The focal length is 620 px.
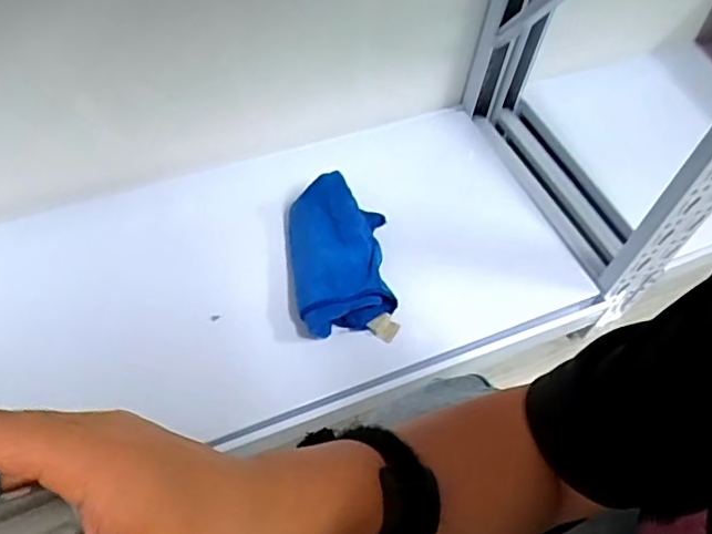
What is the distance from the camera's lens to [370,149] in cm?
93.6

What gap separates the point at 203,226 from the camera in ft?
2.564

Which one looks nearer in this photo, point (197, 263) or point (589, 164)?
point (197, 263)

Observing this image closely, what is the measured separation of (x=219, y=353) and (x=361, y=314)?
177 millimetres

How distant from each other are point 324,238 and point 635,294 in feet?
1.525

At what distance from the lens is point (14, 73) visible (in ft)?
2.282

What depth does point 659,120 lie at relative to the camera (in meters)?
1.295

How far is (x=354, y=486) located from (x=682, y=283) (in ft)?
2.820

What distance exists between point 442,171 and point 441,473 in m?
0.705

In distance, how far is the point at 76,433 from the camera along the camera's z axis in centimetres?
21.6

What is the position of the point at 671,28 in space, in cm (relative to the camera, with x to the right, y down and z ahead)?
(54.3, -41.1, 108.5)

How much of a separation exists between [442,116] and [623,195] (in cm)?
65.5

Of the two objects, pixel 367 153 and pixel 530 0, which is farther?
pixel 367 153

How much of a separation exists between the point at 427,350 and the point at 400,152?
33.0 centimetres

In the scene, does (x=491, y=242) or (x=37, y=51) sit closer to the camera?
(x=37, y=51)

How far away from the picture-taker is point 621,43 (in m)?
1.038

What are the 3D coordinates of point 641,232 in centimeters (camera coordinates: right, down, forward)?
(34.4, -4.2, 75.8)

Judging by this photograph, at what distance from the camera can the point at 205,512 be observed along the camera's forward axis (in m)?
0.227

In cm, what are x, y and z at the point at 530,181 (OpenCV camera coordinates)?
(27.2, -13.4, 97.8)

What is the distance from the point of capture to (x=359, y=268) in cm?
76.9

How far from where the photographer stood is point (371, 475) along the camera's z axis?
28.7 cm

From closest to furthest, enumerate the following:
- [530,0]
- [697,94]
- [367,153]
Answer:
[530,0] < [367,153] < [697,94]

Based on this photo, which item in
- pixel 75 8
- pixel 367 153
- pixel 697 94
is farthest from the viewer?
pixel 697 94
